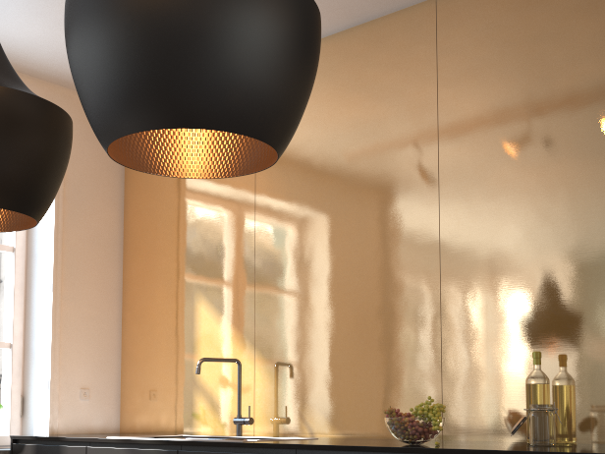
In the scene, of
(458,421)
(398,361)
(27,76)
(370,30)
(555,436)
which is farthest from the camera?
(27,76)

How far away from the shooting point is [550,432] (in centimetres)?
291

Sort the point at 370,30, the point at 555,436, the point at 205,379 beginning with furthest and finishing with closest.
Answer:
the point at 205,379 > the point at 370,30 > the point at 555,436

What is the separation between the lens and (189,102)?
1.27 m

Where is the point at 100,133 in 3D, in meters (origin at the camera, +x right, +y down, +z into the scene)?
(-0.31, -0.14, 1.36)

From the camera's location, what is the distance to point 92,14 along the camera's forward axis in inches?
51.2

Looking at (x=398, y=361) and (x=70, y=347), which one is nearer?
(x=398, y=361)

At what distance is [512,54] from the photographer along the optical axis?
360cm

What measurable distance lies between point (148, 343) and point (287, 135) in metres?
3.60

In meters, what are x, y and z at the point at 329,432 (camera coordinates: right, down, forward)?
(0.12, 0.94, 3.88)

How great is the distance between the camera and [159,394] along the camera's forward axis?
4.68m

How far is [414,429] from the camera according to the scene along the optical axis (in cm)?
297

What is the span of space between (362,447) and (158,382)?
2.06 meters

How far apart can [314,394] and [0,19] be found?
224cm

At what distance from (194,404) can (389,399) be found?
1240 mm

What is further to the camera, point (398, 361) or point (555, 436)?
point (398, 361)

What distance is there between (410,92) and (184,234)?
1.53 meters

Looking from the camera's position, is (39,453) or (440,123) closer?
(440,123)

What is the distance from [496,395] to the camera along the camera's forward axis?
338cm

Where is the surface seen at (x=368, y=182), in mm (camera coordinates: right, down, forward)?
(299, -197, 3974)

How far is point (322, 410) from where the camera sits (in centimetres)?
393

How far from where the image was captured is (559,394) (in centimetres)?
321

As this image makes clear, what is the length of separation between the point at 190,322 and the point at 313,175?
108cm
